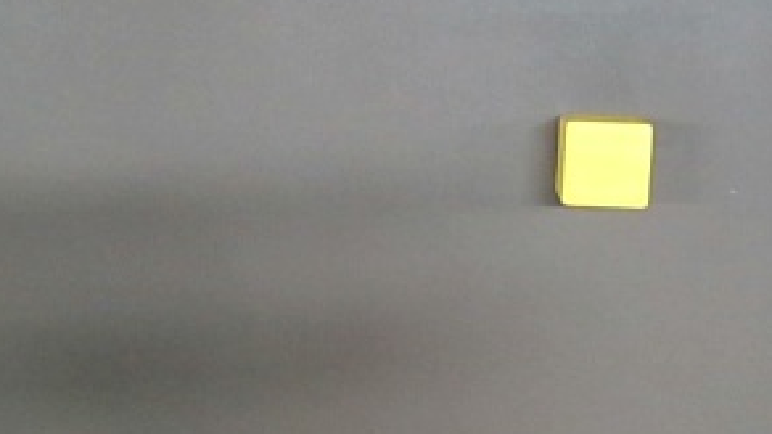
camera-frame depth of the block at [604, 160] 590 millimetres
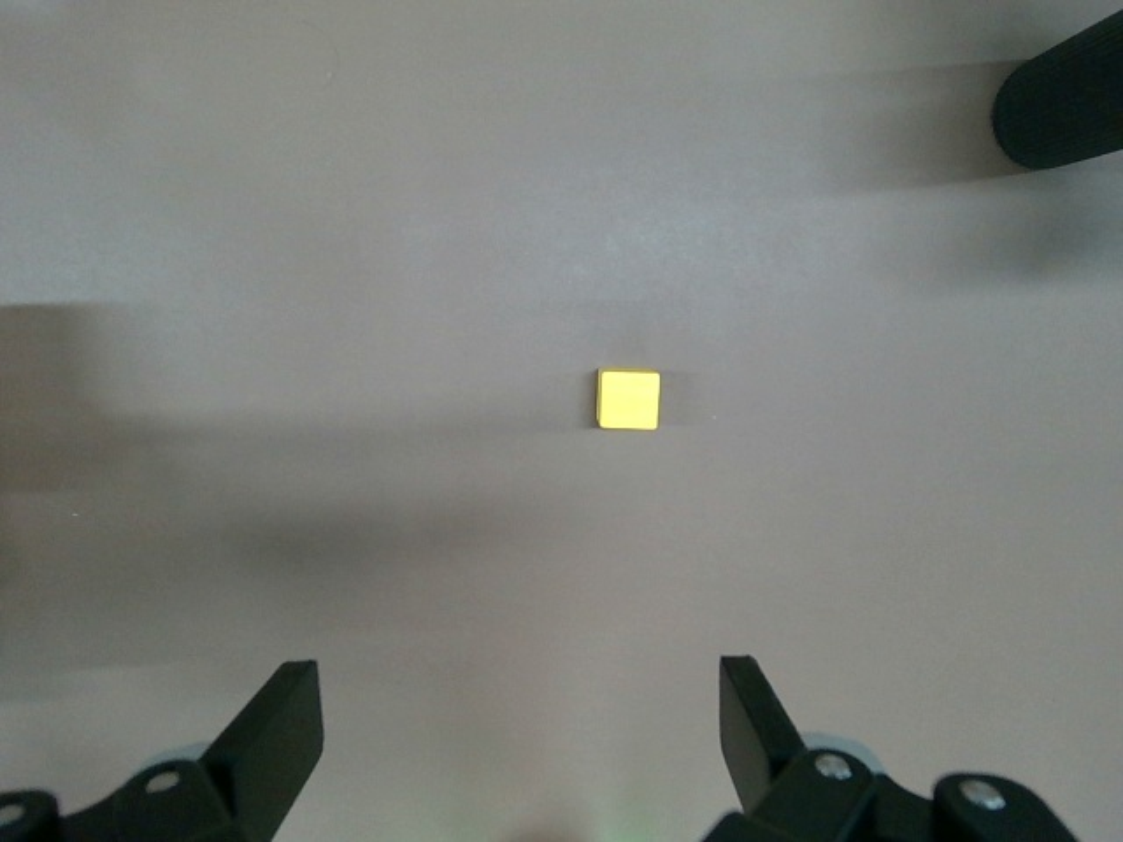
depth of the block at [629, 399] 590 millimetres
